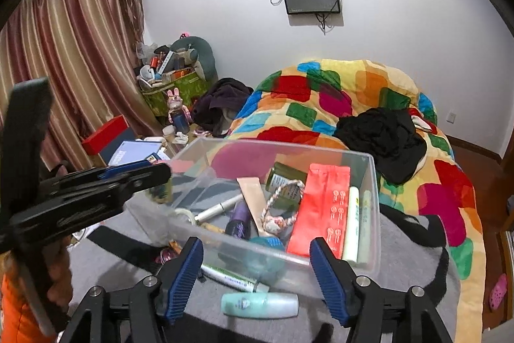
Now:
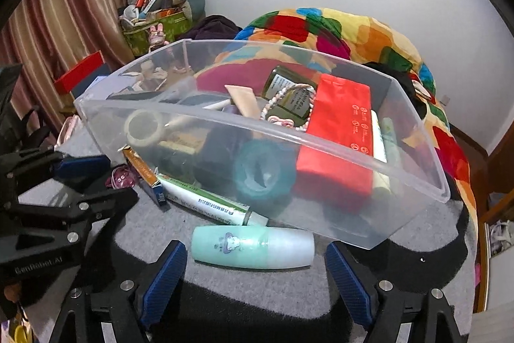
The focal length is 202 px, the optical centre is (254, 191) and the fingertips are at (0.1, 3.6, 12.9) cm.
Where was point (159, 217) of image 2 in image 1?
[198, 287]
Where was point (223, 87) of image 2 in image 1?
[236, 179]
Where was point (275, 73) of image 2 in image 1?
[273, 172]
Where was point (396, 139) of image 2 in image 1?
[370, 214]
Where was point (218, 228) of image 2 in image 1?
[237, 294]
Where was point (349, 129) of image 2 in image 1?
[328, 215]
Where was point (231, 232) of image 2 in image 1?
[245, 297]
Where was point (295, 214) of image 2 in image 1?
[288, 282]
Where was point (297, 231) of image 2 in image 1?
[287, 295]
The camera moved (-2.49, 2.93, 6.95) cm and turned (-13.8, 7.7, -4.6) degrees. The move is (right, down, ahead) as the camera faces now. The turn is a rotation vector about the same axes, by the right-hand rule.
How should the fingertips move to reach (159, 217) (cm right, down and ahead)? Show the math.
In image 1: (198, 287)
Lens distortion: too large to triangulate
Depth by eye ≈ 13.1 cm
Right of the camera ≈ -6.8 cm
Down from the camera ≈ 1.9 cm
From the fingertips = (right, down, depth) - fingertips = (-6.8, 1.9, 13.1) - (0.1, 3.6, 12.9) = (-6.9, -1.7, 0.2) cm
Between the fingers? no
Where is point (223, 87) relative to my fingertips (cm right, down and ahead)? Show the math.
In image 1: (236, 179)
Lens distortion: too large to triangulate
Depth by eye ≈ 22.9 cm
Right of the camera ≈ -3.9 cm
Down from the camera ≈ -13.0 cm
From the fingertips = (right, down, depth) - fingertips = (-3.9, -13.0, 22.9) - (0.1, 3.6, 12.9) = (-4.0, -16.6, 10.0) cm
Between the fingers? no
